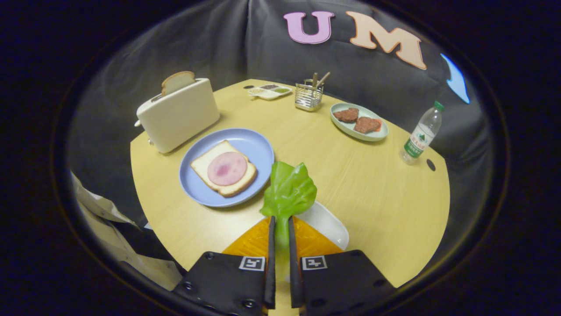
What is the depth value of the spot at [346, 207]?
About 9.5 inches
Depth to the spot at [378, 100], please.
About 19.9 inches
Work out whether the round pink ham slice seen at [227, 168] or the blue plate seen at [253, 144] is the more distant one.
The blue plate
quick q: the small divided dish seen at [269, 91] farther from cam than the white tray seen at [329, 224]? (yes/no)
Yes
How much distance separates the camera from the white toaster seen at [179, 115]?
About 10.6 inches
Work out how far the spot at [401, 129] is from the camera's viewpoint.
About 16.1 inches
The spot at [222, 177] from the white toaster seen at [179, 115], distance?
About 8.8 inches
